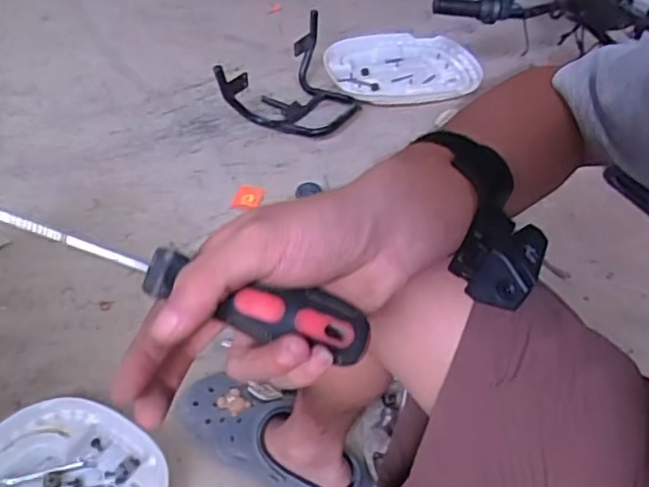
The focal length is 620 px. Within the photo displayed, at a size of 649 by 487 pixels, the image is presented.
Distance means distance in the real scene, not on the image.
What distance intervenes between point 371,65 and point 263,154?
0.430 metres

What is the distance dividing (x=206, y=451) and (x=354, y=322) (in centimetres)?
57.0

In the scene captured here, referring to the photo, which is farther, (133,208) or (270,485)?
(133,208)

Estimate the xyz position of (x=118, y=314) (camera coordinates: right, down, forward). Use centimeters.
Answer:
(-32.1, 11.1, 96.0)

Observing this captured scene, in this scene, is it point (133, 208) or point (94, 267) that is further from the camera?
point (133, 208)

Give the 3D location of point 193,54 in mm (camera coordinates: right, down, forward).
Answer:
(-334, -482, 1572)

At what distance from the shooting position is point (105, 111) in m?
1.393

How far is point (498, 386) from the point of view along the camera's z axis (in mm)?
427

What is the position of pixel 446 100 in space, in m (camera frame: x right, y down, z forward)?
(0.280, -0.327, 1.415)

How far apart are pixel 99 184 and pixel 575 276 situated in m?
0.885

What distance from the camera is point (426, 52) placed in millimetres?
1575

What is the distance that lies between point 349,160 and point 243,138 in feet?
0.756

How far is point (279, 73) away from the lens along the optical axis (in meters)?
1.544

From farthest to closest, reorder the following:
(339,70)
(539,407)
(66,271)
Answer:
(339,70), (66,271), (539,407)

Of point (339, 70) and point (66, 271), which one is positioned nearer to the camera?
point (66, 271)

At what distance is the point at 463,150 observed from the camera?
1.135ft

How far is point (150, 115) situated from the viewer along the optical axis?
4.534 feet

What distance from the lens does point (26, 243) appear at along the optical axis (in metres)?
1.047

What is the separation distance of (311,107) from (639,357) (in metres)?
0.845

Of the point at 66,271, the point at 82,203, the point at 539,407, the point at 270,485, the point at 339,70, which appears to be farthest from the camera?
the point at 339,70

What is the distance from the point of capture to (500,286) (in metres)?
0.329

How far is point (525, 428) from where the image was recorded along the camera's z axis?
16.94 inches

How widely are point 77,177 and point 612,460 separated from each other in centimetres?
106.8
